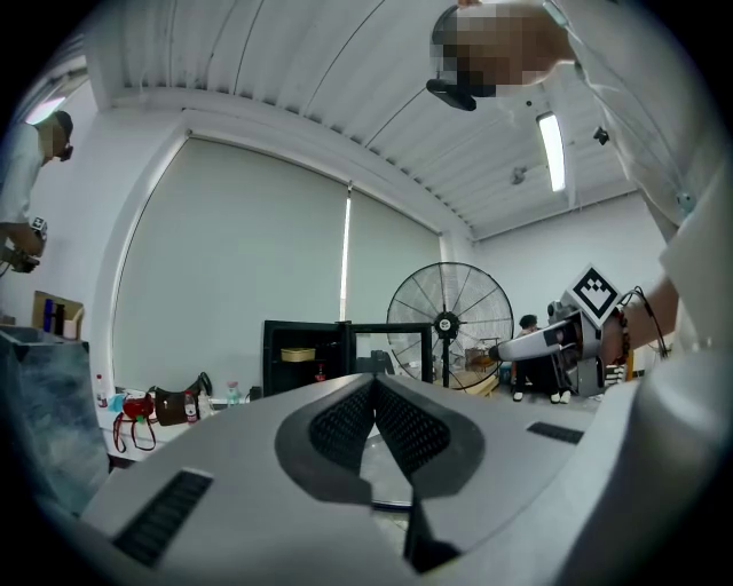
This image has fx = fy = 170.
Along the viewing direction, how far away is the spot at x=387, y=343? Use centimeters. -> ~80.3 cm
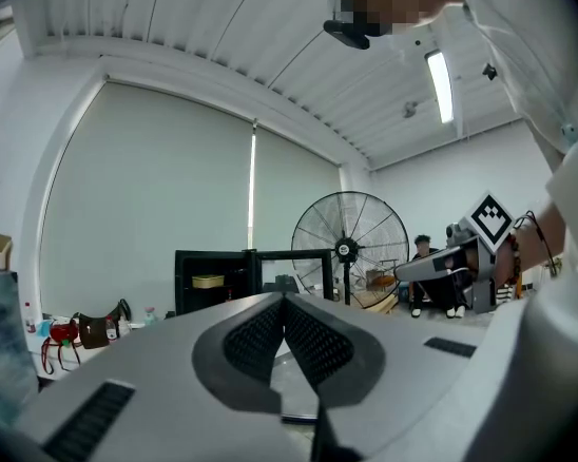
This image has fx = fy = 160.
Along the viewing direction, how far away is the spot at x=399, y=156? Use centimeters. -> ~260.9 cm
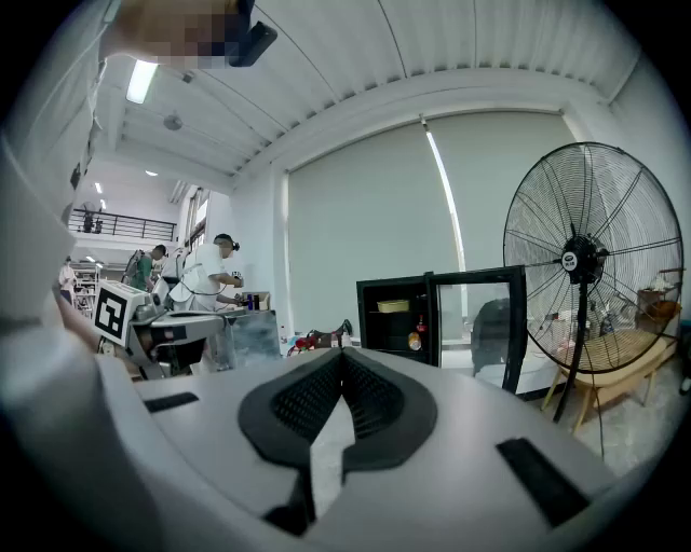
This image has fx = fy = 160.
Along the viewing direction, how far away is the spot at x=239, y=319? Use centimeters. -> ~125.4 cm
